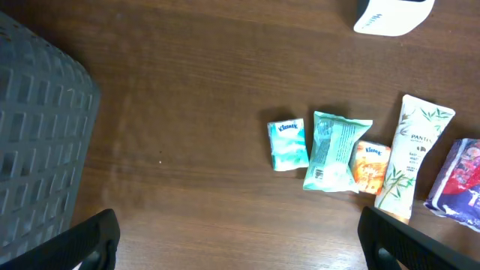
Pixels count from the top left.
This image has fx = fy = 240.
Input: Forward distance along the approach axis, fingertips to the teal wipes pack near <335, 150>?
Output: 9 in
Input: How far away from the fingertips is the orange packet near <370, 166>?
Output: 14 in
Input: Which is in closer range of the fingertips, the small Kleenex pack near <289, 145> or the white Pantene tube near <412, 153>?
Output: the small Kleenex pack
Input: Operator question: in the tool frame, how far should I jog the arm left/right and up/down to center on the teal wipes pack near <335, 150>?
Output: 5 in to the right, then 4 in down
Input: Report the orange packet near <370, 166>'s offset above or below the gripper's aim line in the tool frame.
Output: 5 in down
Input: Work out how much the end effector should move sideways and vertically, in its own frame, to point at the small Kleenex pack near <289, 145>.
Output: 3 in to the right, then 4 in down
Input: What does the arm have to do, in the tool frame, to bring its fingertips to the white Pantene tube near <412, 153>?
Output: 10 in to the right, then 4 in down, then 10 in forward
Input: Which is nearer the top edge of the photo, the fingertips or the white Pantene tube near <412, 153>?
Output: the white Pantene tube near <412, 153>
